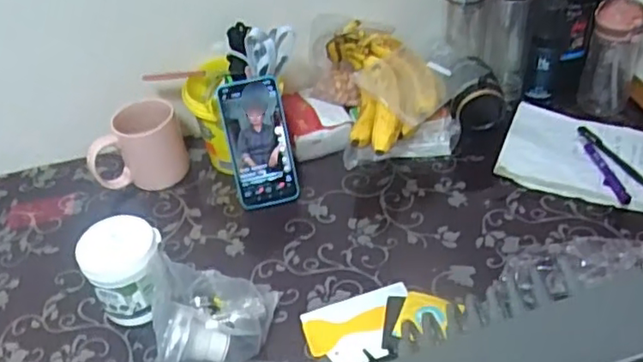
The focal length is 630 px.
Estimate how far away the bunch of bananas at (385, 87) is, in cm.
85.6
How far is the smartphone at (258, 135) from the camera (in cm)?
82.7
